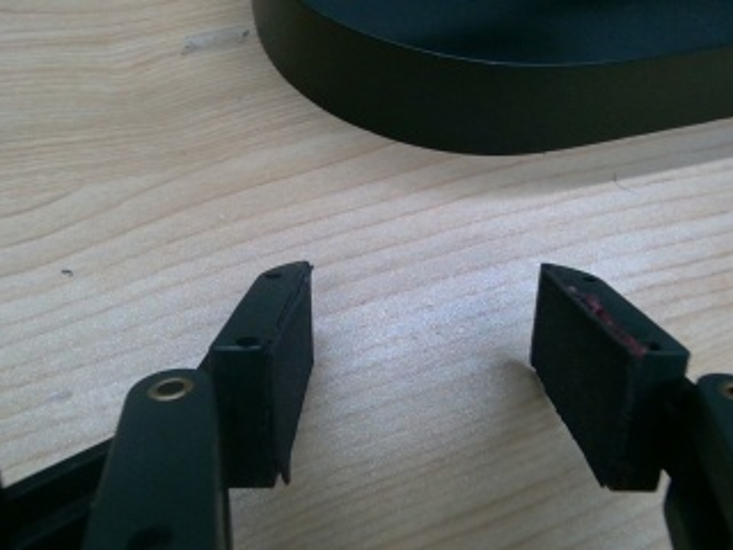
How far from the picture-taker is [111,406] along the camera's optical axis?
10.2cm

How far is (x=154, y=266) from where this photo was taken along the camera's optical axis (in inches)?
4.71

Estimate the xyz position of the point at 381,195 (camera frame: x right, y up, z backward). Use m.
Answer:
(0.004, 0.021, -0.133)

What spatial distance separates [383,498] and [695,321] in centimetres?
8.4

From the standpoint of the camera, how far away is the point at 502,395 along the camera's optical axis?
0.346 feet

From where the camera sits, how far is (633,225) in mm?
130

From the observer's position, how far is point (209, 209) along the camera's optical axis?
12.9 centimetres

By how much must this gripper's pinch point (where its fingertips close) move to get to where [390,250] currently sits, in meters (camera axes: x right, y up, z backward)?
(-0.006, 0.013, -0.012)

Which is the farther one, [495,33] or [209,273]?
[495,33]

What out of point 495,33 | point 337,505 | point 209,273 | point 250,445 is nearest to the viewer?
point 250,445

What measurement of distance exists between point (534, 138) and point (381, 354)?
0.247 feet

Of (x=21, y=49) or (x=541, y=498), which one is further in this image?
(x=21, y=49)

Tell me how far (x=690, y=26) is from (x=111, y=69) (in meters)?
0.198

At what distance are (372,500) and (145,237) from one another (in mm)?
82

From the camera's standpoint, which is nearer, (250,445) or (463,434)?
(250,445)

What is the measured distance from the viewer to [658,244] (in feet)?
0.418

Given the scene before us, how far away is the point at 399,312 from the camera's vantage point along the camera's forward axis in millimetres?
115

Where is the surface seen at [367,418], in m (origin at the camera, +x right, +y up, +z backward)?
(0.000, -0.030, -0.103)

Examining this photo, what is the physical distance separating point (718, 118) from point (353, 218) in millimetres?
119

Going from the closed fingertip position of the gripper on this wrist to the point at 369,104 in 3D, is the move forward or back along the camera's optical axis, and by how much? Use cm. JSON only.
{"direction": "forward", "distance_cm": 2.4}

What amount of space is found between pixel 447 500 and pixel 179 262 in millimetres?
81

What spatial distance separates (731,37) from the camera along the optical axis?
0.170m

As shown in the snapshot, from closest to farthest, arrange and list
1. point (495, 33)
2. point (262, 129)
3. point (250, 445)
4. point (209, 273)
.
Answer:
point (250, 445), point (209, 273), point (262, 129), point (495, 33)

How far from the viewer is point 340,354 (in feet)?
0.360

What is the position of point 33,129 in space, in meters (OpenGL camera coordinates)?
(-0.095, 0.042, -0.141)

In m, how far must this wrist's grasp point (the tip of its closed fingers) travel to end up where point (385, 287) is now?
0.011

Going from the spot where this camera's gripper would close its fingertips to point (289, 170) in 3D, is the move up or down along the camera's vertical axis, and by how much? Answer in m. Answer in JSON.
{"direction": "up", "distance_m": 0.035}
